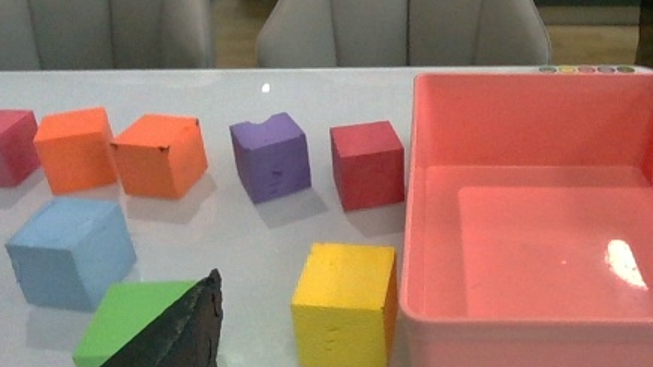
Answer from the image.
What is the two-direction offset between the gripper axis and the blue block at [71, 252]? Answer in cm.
Left 24.2 cm and down 20.6 cm

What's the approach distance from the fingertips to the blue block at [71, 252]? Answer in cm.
25.5 cm

